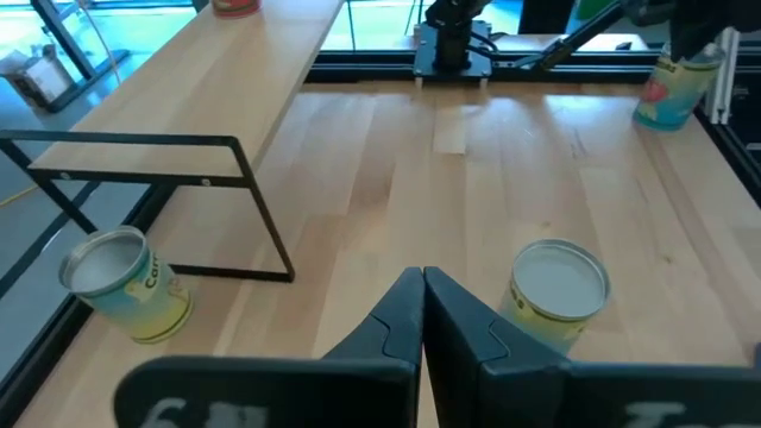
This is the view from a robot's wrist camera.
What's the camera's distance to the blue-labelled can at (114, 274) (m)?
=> 0.318 metres
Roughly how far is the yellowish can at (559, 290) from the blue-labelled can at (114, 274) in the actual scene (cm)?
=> 35.3 centimetres
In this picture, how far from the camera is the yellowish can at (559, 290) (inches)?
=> 10.9 inches
